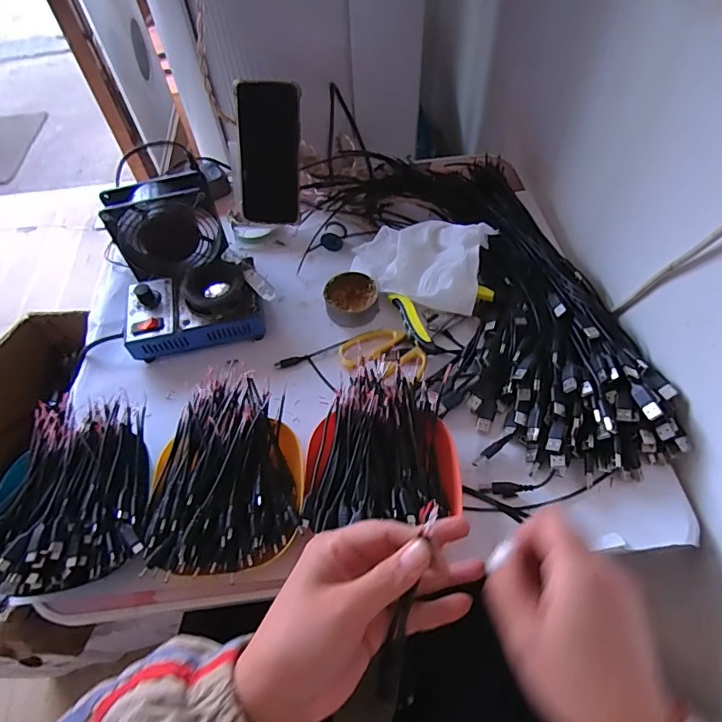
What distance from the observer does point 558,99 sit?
611 mm

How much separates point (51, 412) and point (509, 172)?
64.5 centimetres

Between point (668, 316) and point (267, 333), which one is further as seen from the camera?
point (267, 333)

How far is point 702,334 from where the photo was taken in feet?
1.315

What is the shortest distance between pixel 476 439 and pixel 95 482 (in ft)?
1.147

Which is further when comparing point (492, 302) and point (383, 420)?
point (492, 302)

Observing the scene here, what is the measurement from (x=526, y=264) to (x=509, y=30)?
413 millimetres

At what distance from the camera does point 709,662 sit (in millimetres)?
422

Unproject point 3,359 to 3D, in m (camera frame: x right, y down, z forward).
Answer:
(-0.556, -0.002, 0.748)

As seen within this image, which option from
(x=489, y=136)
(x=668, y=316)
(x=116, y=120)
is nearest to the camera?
(x=668, y=316)

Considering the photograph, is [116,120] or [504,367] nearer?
[504,367]

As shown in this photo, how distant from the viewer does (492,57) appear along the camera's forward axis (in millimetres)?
801

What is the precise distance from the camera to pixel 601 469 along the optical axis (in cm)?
44.4

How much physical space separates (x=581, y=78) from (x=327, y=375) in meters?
0.453

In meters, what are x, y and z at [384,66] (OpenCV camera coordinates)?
(0.033, -0.408, 0.666)

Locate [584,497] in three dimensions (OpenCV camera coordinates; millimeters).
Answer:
(204, 125, 439)

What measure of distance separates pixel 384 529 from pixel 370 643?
7.0 centimetres

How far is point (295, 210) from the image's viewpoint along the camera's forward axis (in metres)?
0.633

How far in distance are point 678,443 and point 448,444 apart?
20.6 centimetres

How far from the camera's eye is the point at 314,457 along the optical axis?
0.440m

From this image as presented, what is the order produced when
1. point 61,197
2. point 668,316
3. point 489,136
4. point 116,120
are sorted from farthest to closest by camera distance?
1. point 61,197
2. point 116,120
3. point 489,136
4. point 668,316

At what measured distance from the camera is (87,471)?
42.6 cm

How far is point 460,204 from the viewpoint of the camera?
0.635m
